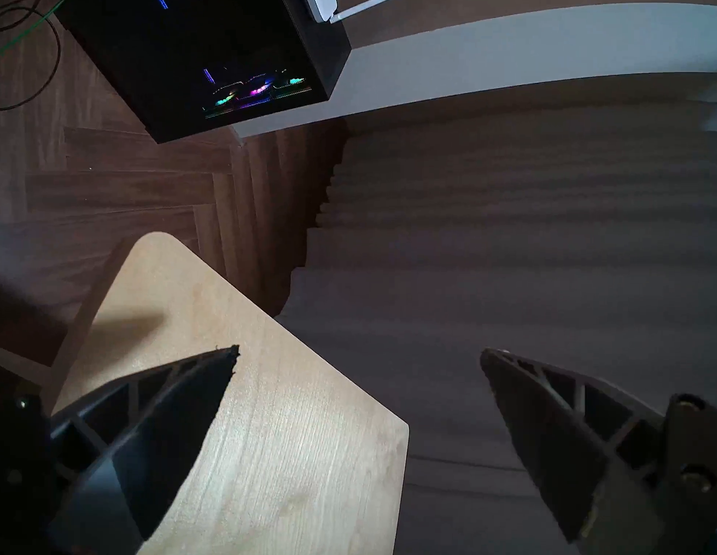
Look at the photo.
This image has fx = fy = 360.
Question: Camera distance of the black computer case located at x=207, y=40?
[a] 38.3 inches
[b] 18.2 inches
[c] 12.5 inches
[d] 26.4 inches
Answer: d

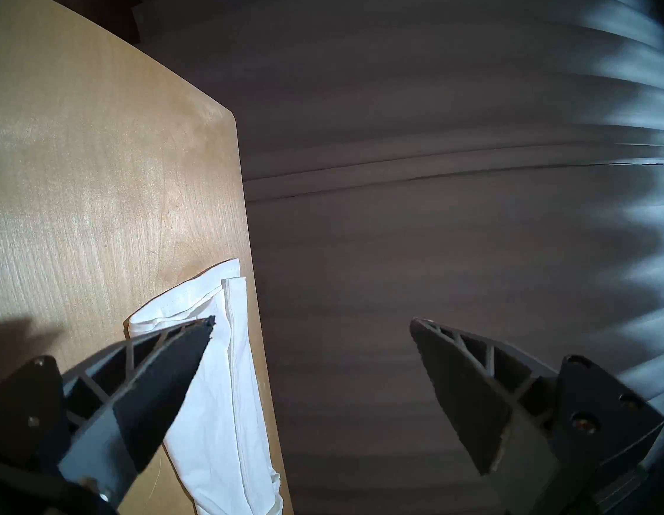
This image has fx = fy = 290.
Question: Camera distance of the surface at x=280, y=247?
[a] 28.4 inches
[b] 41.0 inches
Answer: b

